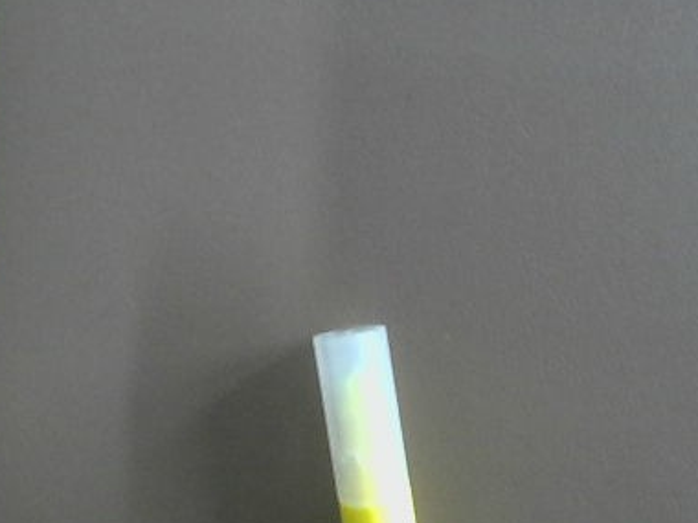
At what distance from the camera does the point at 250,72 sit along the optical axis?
18.8cm

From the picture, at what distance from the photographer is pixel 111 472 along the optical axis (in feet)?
0.628

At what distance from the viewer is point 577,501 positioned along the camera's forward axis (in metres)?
0.187

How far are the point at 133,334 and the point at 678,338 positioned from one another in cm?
12.1

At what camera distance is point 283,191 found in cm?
18.8

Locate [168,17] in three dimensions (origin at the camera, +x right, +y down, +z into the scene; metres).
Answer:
(-0.039, -0.053, 0.188)

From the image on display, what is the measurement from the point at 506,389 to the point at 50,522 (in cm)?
10.4

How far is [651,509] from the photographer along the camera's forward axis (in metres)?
0.187

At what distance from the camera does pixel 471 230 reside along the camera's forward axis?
187 mm

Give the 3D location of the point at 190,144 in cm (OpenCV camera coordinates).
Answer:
(-3.4, -2.6, 18.9)

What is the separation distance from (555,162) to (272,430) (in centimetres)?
8.6

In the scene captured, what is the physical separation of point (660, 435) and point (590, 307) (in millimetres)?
33

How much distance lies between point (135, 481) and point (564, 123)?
0.123m

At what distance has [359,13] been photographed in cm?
18.6

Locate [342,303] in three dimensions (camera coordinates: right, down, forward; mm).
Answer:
(-1, 9, 188)

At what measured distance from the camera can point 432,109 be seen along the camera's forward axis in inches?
7.34

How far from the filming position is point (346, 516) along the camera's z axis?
178 millimetres

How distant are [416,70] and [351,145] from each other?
2.2 centimetres
